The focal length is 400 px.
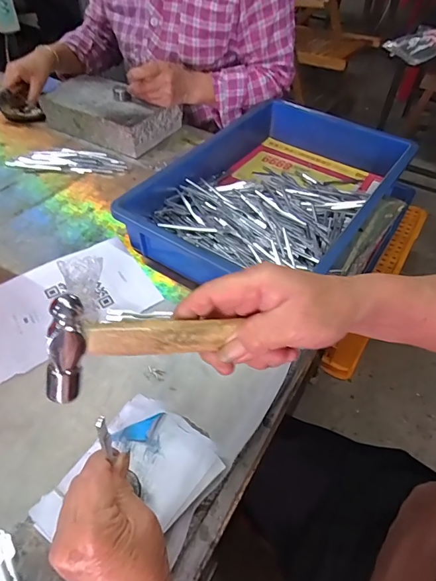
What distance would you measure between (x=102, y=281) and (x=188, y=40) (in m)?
0.520

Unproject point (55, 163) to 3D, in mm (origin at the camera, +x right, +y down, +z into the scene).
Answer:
(-288, -225, 711)

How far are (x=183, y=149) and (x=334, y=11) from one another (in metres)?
1.617

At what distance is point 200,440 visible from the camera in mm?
361

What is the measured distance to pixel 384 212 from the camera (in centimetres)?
64.9

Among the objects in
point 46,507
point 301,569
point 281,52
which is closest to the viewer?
point 46,507

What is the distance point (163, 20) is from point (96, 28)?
0.759 ft

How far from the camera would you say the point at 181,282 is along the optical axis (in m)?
0.549

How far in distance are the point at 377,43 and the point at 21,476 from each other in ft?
6.295

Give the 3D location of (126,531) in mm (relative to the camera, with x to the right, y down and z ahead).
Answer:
(-57, 150, 249)

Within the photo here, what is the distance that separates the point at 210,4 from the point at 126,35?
0.692 feet

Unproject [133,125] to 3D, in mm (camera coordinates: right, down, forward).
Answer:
(-148, -289, 702)

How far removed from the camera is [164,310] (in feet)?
1.675

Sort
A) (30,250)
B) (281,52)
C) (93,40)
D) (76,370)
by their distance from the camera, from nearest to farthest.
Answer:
(76,370), (30,250), (281,52), (93,40)

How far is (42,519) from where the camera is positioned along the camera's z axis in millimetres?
320

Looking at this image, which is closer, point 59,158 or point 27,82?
point 59,158

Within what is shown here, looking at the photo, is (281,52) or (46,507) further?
(281,52)

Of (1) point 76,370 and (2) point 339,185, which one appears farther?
(2) point 339,185

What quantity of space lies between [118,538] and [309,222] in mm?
462

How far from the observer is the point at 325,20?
185.5cm

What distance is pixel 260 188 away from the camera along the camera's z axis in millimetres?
641

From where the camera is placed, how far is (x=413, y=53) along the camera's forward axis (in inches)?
43.42

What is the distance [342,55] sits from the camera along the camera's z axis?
157.3 centimetres
